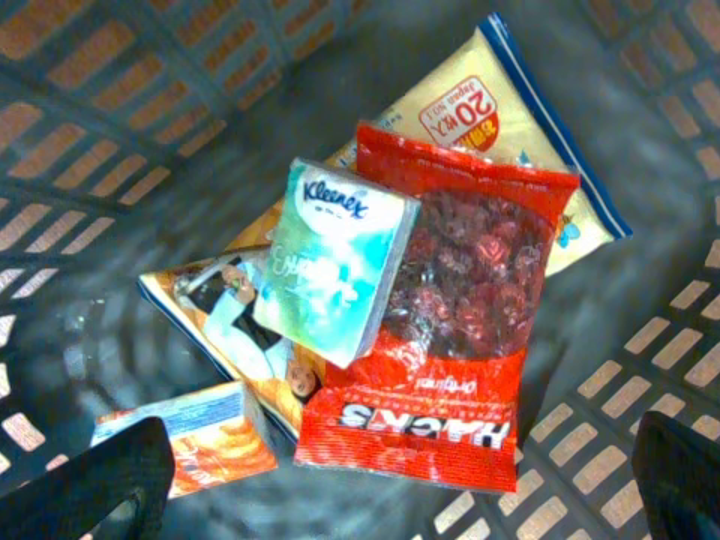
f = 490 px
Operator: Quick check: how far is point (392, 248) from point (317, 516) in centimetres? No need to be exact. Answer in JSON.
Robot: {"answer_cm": 18}
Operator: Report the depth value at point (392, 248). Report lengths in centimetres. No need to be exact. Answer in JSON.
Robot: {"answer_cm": 19}
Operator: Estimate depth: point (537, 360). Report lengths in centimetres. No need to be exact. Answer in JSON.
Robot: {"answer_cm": 28}
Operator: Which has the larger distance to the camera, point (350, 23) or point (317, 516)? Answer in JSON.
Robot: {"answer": "point (317, 516)"}
